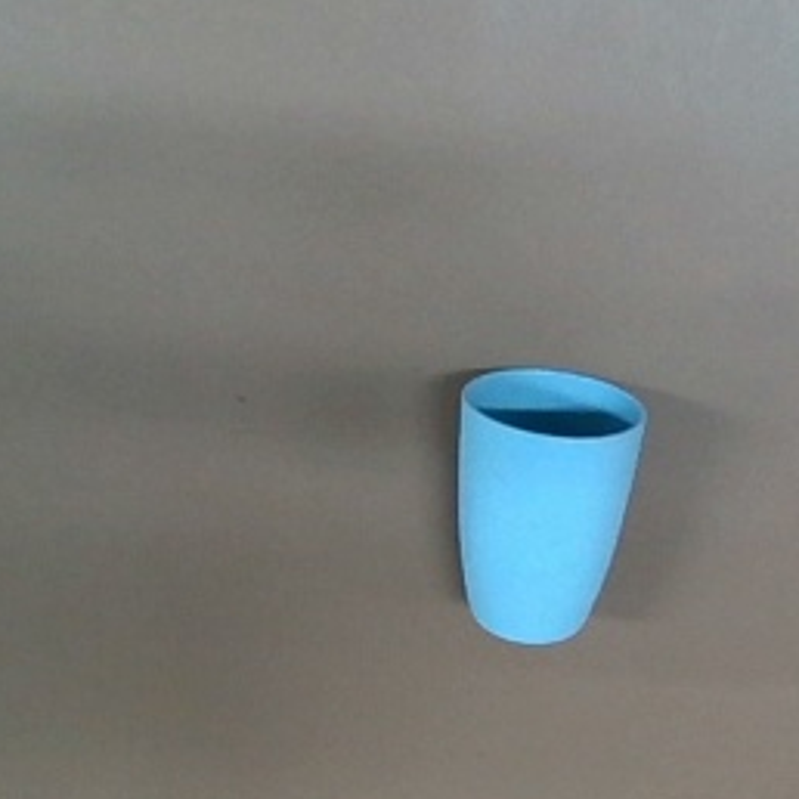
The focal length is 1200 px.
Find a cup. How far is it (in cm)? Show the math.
Location: (552, 441)
Edge pixels: (538, 644), (556, 372)
Span in the image = √((556 - 538)² + (644 - 372)²) = 273 px
Actual span ≈ 11.9 cm
Depth = focal length · actual span / span in the image = 1200 · 11.9 / 273 = 52.3 cm
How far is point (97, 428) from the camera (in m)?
0.548
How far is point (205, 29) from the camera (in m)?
0.492
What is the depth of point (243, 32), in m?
0.492
